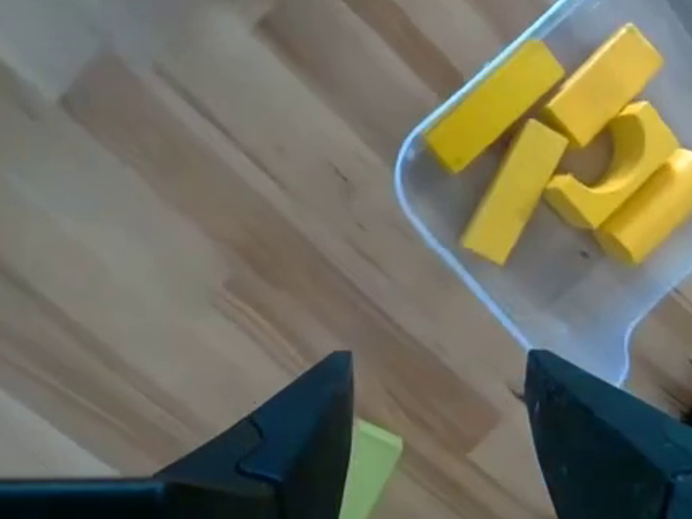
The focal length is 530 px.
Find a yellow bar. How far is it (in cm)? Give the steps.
Pixel: (621, 67)
Edges: (559, 130), (648, 42)
Apparent span = √((648 − 559)² + (130 − 42)²) = 125 px
Physical span ≈ 6.2 cm
Distance = focal length × physical span / apparent span = 530 × 6.2 / 125 = 26.3 cm
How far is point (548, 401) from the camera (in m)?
0.09
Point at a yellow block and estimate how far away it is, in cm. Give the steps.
Pixel: (499, 101)
Edges: (437, 156), (550, 54)
Apparent span = √((550 − 437)² + (156 − 54)²) = 152 px
Physical span ≈ 7.5 cm
Distance = focal length × physical span / apparent span = 530 × 7.5 / 152 = 26.2 cm
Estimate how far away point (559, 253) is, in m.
0.30
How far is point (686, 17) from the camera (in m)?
0.28
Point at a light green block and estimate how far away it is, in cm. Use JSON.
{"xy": [376, 448], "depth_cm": 29.0}
